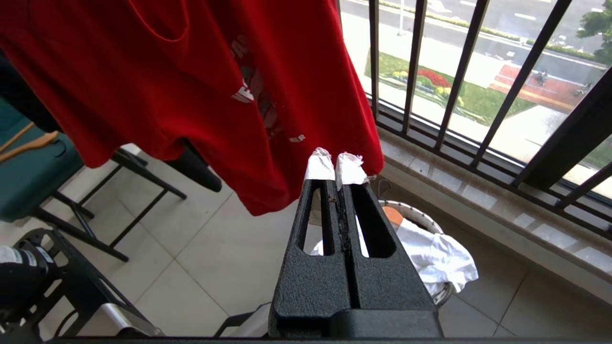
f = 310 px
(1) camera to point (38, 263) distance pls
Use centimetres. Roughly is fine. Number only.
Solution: 43
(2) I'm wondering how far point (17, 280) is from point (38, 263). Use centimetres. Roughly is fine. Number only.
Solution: 3
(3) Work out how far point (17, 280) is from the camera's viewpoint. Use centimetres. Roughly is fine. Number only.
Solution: 41
